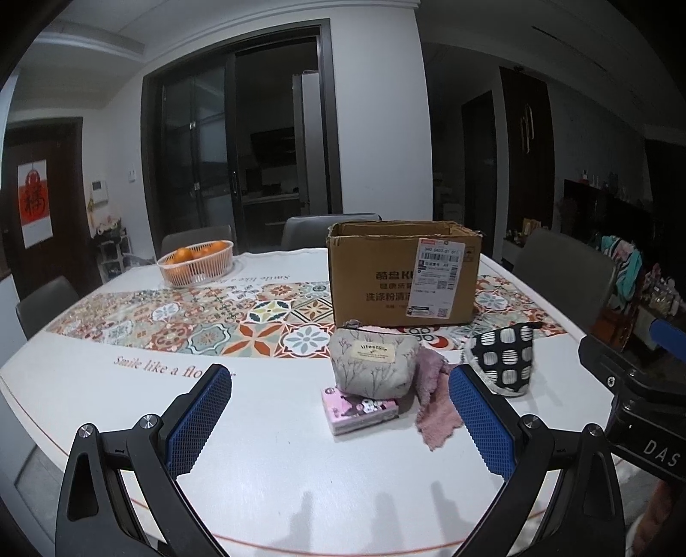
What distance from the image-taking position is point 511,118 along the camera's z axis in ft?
5.844

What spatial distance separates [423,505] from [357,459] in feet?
0.258

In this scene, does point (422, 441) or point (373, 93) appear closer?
point (422, 441)

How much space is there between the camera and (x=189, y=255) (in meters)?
0.695

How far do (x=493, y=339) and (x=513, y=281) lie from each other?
0.387 m

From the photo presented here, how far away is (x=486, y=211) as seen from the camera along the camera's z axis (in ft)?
8.971

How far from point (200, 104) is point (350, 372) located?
2.136 metres

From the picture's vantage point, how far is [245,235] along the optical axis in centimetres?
180.7

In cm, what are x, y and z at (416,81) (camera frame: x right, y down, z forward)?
(48.3, -132.8, 121.9)

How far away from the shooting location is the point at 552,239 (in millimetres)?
523

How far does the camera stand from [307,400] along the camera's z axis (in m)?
0.289

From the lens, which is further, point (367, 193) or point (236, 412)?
point (367, 193)

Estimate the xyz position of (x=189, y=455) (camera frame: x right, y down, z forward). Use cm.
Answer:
(-4.9, 5.4, 6.4)

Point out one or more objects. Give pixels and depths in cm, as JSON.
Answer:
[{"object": "black-and-white patterned pouch", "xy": [505, 357], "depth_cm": 24.7}, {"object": "grey fabric pouch", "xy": [371, 363], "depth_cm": 25.7}, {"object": "pink cloth", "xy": [435, 396], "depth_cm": 26.8}, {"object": "tiled runner", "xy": [214, 321], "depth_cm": 46.9}, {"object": "open cardboard box", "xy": [403, 274], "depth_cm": 37.4}, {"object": "pink tissue pack", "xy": [359, 410], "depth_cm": 24.0}]

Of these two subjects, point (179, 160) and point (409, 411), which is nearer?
point (409, 411)

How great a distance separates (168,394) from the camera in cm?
28.6

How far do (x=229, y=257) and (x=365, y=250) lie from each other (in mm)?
524

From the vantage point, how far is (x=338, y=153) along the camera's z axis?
1466 millimetres
